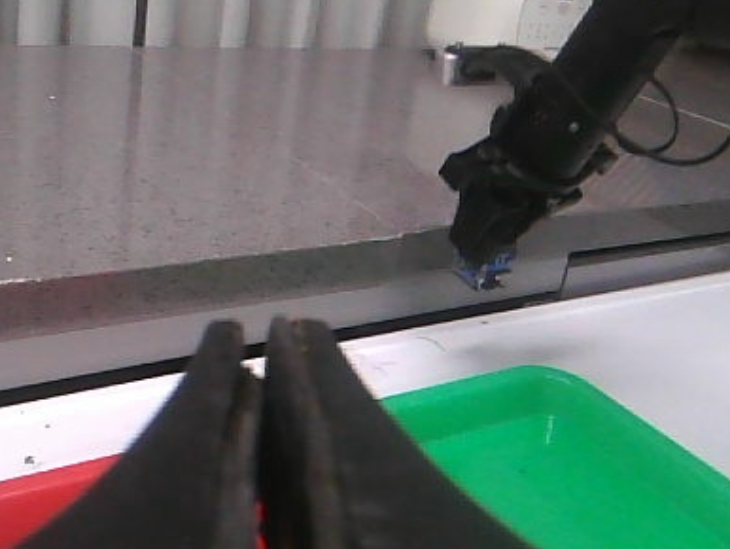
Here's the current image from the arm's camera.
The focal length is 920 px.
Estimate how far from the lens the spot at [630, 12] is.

559 millimeters.

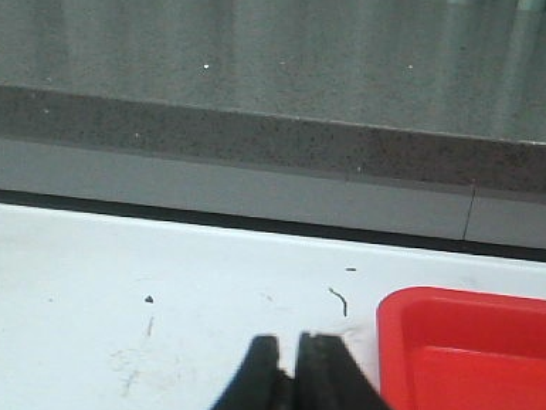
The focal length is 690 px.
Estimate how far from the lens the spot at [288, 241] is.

539 millimeters.

